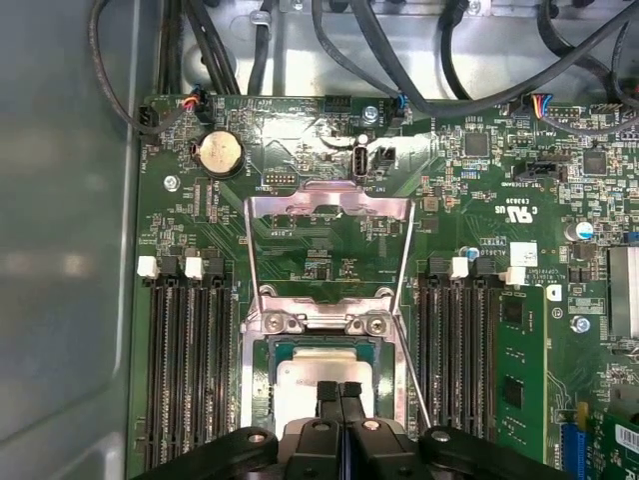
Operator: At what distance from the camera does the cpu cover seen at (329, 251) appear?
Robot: 7.4 in
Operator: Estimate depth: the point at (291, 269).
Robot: 7.3 in
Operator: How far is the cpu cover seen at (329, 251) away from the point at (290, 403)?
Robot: 2.8 in
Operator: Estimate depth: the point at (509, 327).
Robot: 6.7 in
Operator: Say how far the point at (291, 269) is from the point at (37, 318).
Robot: 3.9 in
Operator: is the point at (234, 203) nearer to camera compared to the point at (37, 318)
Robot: Nope
